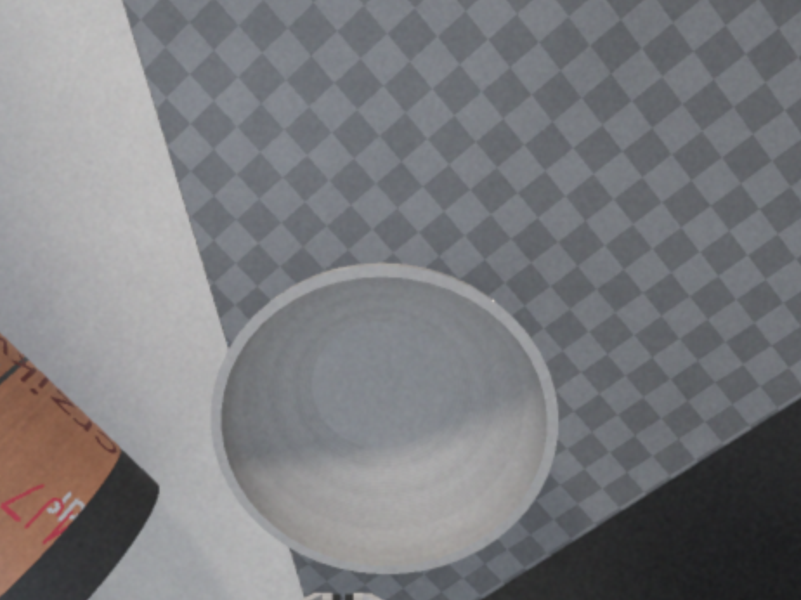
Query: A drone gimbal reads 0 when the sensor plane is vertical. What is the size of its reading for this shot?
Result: approx. 71°
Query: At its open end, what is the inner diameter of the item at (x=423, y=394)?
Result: approx. 7.9 cm
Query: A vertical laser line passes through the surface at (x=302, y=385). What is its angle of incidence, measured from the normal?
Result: approx. 34°
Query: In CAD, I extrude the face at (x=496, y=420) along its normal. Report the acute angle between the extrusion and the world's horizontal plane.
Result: approx. 46°
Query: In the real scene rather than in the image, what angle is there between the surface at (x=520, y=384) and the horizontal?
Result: approx. 56°
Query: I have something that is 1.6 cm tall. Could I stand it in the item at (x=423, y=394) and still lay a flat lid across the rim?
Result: yes
